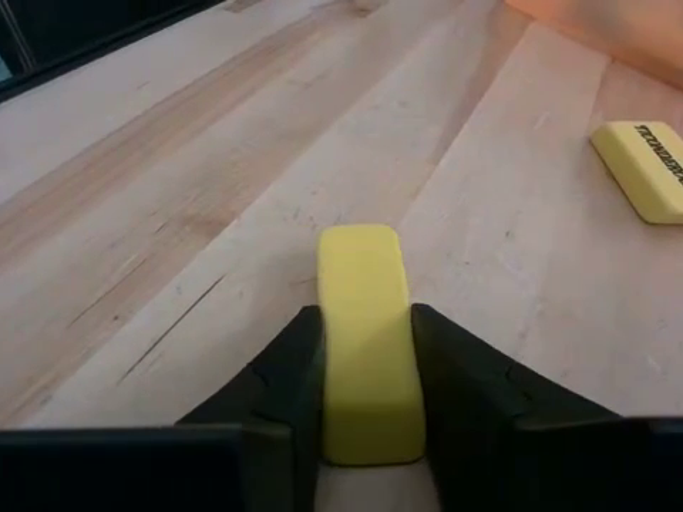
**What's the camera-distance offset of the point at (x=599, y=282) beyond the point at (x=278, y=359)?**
About 4.9 centimetres.

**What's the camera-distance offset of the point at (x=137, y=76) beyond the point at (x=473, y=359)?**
About 13.8 centimetres.

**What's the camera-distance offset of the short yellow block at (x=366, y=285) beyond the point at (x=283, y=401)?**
About 4.6 centimetres.

